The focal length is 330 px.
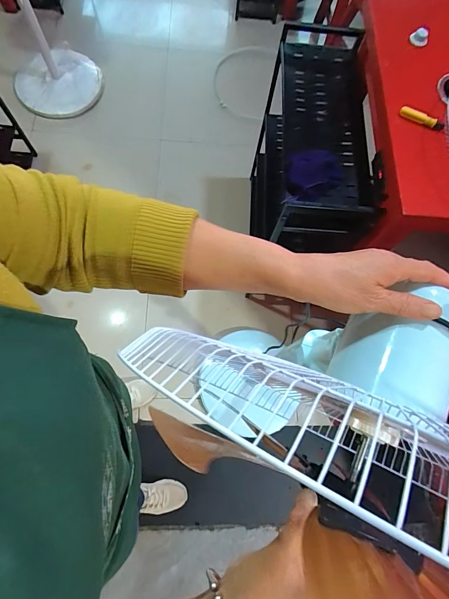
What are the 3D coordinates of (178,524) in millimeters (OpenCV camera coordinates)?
(-150, 735, 1074)

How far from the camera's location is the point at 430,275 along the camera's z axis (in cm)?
30.0

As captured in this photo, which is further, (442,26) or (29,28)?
(29,28)

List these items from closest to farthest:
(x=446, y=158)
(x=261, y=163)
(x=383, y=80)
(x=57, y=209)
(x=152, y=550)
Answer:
(x=57, y=209) → (x=446, y=158) → (x=383, y=80) → (x=152, y=550) → (x=261, y=163)

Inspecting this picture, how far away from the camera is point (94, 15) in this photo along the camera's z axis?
216.3cm

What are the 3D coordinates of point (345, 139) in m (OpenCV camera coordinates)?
(0.335, -0.444, 0.909)

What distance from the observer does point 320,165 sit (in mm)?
802

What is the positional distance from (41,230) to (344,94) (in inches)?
38.35

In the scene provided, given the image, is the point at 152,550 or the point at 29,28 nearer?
the point at 152,550

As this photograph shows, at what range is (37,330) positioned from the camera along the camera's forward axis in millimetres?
205

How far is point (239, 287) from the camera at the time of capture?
0.998 feet

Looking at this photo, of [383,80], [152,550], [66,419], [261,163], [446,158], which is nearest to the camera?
[66,419]

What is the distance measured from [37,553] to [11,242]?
0.184 m

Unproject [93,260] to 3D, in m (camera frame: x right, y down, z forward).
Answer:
(-0.113, -0.034, 0.284)

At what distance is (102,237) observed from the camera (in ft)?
0.907

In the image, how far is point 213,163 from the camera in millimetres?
1581

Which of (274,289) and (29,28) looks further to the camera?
(29,28)

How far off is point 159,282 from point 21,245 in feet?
0.362

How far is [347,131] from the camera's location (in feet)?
2.985

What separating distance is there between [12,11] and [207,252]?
2.099 m

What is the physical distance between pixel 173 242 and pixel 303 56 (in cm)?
102.0

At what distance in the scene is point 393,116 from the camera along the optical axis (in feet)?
2.645

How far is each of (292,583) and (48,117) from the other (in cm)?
183.4
